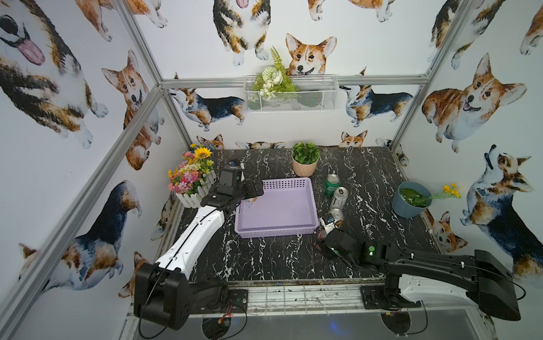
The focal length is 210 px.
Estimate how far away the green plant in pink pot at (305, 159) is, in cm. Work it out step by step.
Opposite edges: (292, 159), (318, 159)
Real size ≈ 12.8 cm
Size in the image = 318 − 292 = 26 px
Depth = focal length × real size / size in the image = 210 × 12.8 / 26 = 103.4 cm
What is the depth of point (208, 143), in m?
1.225
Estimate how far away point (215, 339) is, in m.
0.686
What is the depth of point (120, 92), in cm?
72.3
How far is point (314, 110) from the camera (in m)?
0.930
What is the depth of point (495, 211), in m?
0.682
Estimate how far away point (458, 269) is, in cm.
45.9
